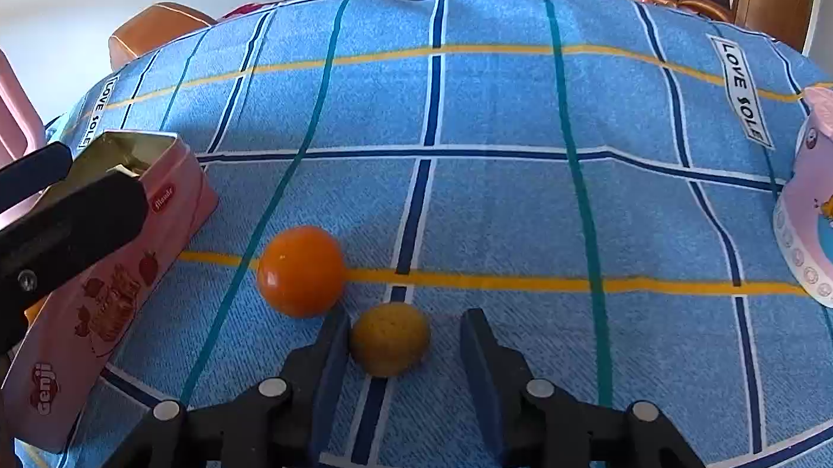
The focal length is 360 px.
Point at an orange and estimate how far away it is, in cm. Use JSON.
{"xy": [301, 270], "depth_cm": 12.4}
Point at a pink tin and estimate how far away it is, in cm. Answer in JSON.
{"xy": [120, 279], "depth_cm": 14.2}
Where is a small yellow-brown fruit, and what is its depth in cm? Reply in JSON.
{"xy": [390, 338], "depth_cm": 11.2}
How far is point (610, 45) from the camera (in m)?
0.186
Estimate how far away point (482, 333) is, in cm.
9.9
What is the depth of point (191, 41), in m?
0.288
